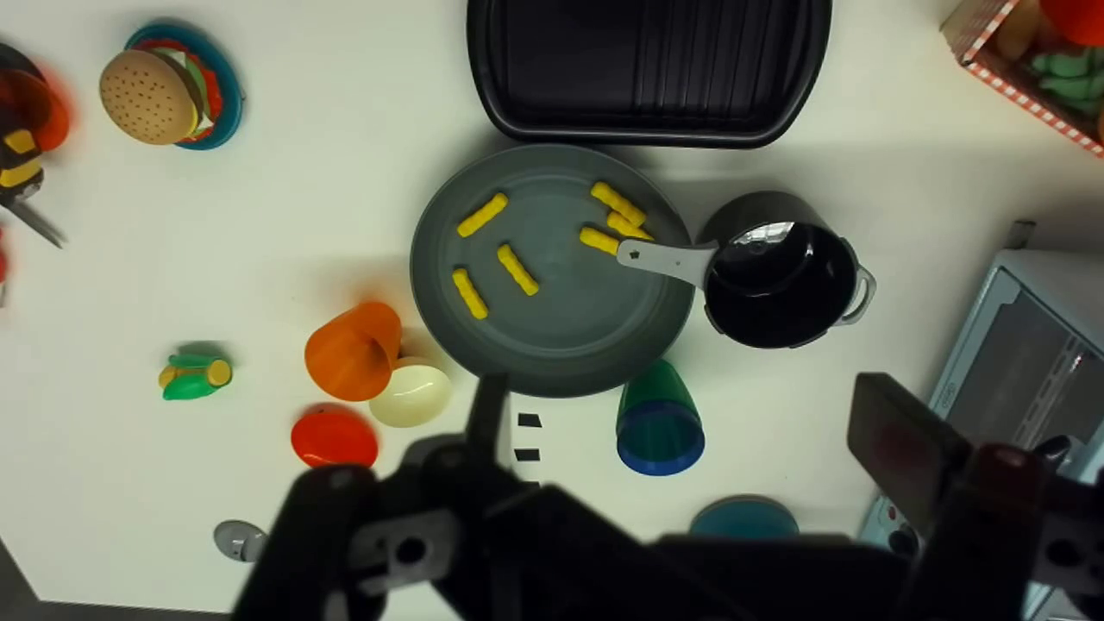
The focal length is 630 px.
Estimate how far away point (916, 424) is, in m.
0.13
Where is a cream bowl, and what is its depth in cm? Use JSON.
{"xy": [411, 392], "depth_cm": 64.6}
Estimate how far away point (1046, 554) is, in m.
0.11
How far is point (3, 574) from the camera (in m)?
0.99
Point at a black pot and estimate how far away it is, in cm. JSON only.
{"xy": [776, 276], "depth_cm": 55.8}
